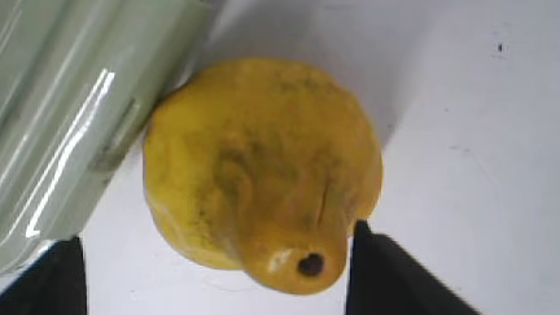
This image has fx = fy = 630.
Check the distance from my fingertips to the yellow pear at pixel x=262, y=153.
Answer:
5.0 cm
